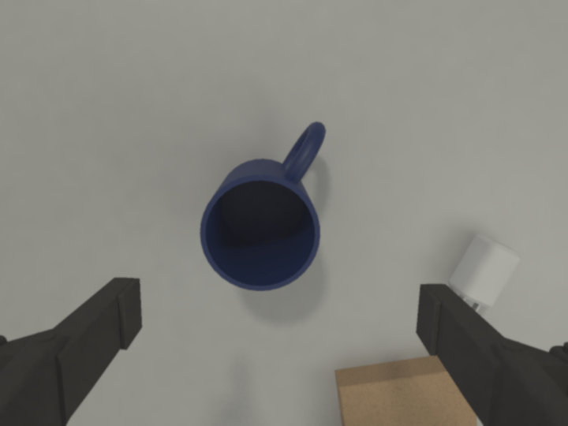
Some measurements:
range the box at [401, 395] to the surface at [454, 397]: 4.1 cm
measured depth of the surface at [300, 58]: 30.7 cm
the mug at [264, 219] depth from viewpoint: 32.6 cm
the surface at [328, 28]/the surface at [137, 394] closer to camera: the surface at [328, 28]
